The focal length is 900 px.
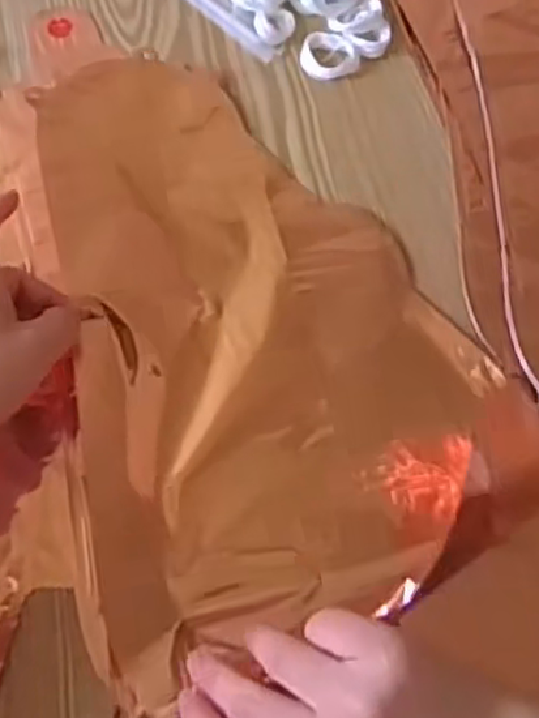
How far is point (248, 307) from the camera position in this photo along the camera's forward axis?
1.584 feet

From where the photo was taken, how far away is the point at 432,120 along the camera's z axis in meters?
0.535

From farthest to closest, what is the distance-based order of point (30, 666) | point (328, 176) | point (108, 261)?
point (328, 176) > point (108, 261) > point (30, 666)

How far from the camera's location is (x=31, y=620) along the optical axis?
43.0cm

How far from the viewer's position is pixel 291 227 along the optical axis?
50.0cm

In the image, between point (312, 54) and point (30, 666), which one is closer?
point (30, 666)

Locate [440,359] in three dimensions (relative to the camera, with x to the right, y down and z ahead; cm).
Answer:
(9.1, -0.1, 48.5)

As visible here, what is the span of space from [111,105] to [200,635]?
11.29 inches

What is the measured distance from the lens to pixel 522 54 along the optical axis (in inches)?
21.65

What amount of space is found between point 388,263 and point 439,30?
169 mm

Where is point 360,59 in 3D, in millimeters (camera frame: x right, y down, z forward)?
(57, -186, 541)

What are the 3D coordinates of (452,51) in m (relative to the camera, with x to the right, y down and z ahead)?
(0.115, -0.193, 0.550)

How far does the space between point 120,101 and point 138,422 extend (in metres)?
0.188

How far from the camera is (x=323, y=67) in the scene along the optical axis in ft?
1.757

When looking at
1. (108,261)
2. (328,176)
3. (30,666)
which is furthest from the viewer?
(328,176)

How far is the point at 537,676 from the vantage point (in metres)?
0.439

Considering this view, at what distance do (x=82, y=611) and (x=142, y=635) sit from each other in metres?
0.030

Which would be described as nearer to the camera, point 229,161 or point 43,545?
point 43,545

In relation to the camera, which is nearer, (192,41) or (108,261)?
(108,261)

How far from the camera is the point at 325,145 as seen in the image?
1.723 feet

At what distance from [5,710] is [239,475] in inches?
5.82

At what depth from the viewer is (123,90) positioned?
507 mm

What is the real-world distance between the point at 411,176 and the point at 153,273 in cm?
16.5
